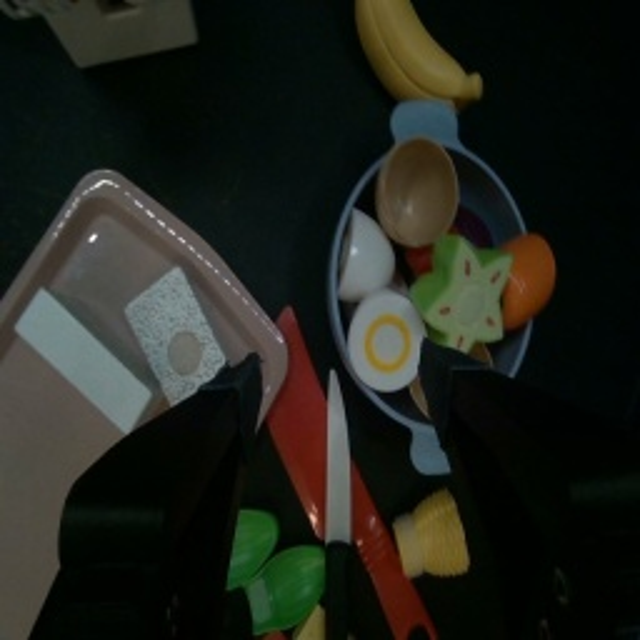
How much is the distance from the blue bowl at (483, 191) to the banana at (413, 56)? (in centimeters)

Between the blue bowl at (483, 191) and the banana at (413, 56), the distance is 8.3 cm.

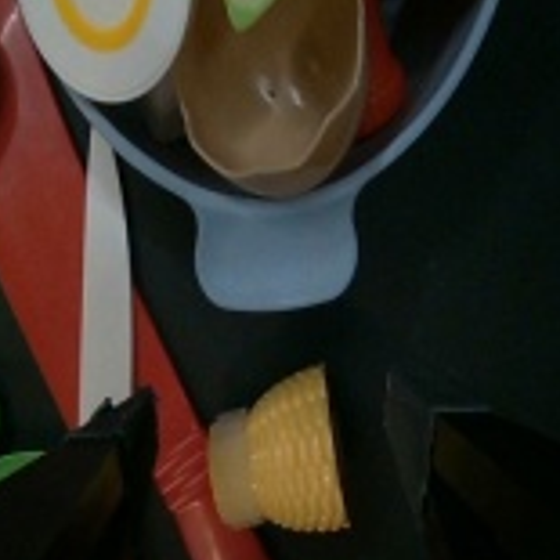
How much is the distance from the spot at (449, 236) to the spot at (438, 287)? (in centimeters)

Between the spot at (449, 236) and the spot at (438, 287), the distance is 1.4 cm.

